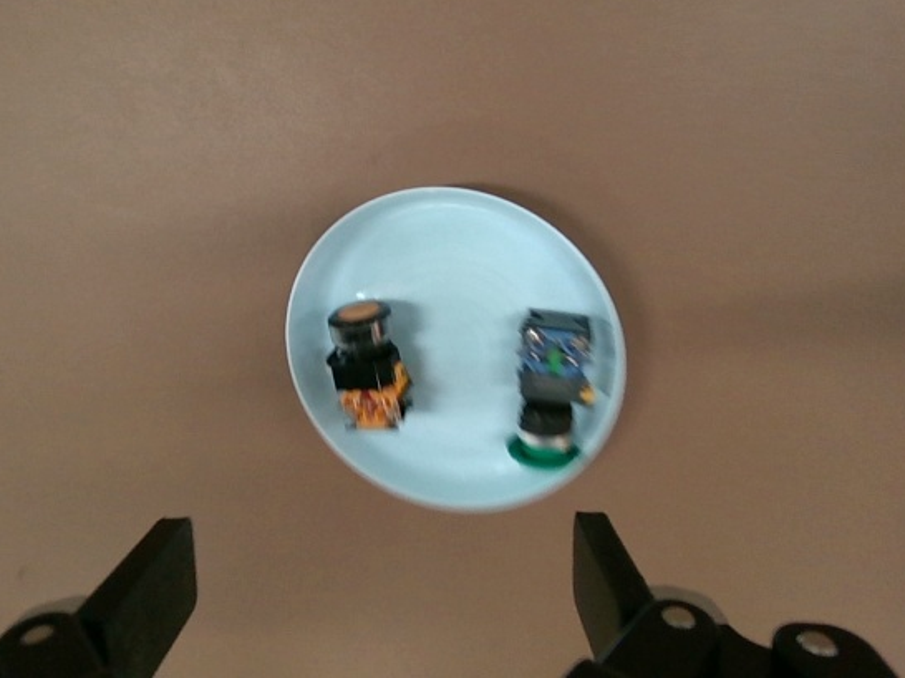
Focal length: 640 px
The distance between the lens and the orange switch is 348 mm.
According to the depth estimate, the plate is 345 mm from the camera.
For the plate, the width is 187 mm.
